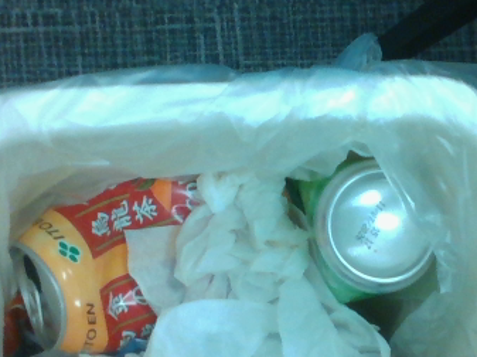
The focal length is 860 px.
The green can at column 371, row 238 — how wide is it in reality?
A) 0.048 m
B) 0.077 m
A
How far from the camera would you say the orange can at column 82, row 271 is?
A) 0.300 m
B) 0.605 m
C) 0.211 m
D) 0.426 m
D
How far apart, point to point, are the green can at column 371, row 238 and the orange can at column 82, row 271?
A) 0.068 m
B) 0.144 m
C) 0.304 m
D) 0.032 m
B
